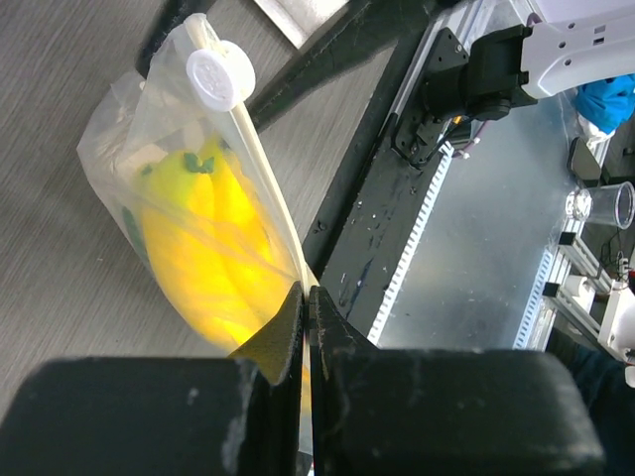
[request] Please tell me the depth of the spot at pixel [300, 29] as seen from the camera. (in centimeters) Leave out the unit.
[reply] 39.2
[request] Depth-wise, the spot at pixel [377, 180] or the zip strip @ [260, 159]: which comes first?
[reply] zip strip @ [260, 159]
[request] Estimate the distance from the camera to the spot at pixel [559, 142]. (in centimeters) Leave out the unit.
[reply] 76.4
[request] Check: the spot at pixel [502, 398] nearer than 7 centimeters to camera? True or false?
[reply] True.
